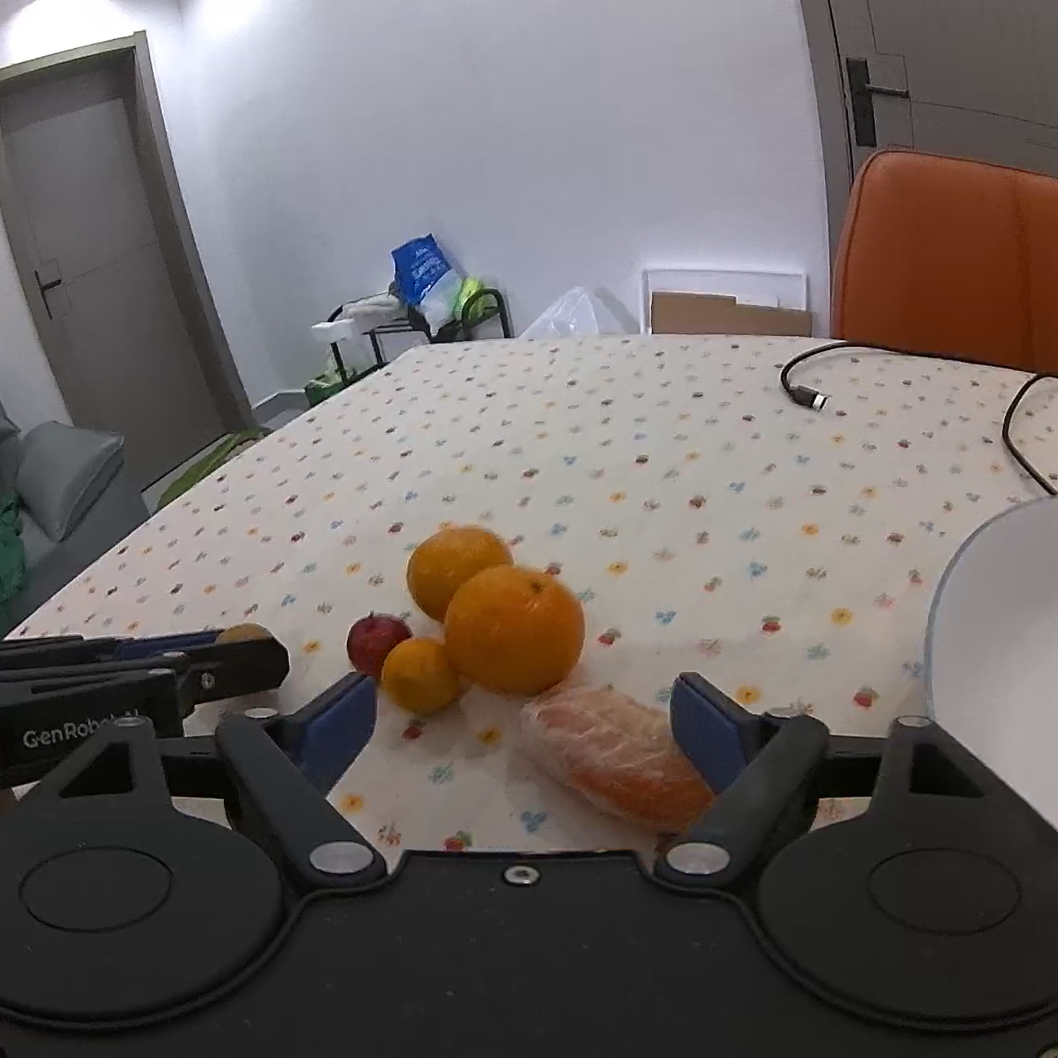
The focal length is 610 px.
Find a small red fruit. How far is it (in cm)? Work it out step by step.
Location: (378, 640)
Opposite edges: (352, 665), (394, 616)
Size in pixels = sqrt((394 - 352)^2 + (665 - 616)^2) = 65 px
Physical size ≈ 2.3 cm
Depth = focal length * physical size / size in pixels = 610 * 2.3 / 65 = 21.6 cm
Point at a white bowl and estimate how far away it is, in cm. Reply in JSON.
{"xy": [1025, 618], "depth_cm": 14.4}
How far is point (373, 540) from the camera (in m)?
0.29
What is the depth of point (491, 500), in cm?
29.7
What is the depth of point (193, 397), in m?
2.51
